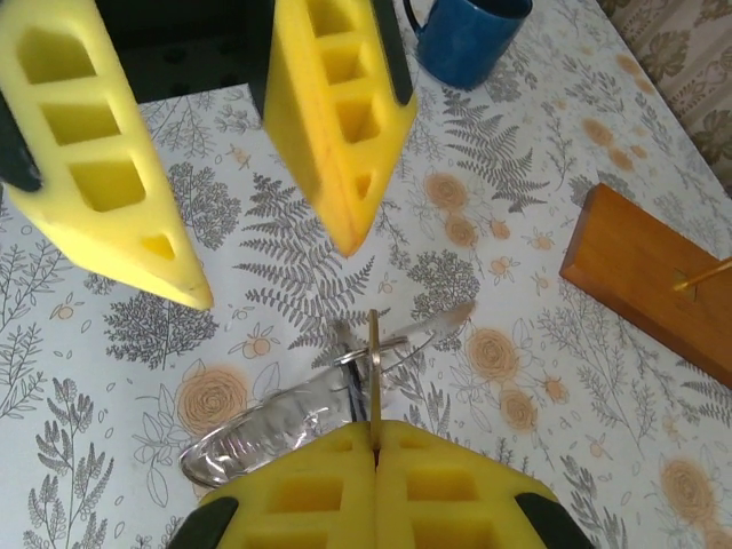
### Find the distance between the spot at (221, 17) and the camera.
0.12 meters

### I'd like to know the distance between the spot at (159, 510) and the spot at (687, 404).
0.39 meters

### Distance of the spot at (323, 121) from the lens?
0.10 meters

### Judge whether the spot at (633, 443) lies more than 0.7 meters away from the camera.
no

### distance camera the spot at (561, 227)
0.41 meters

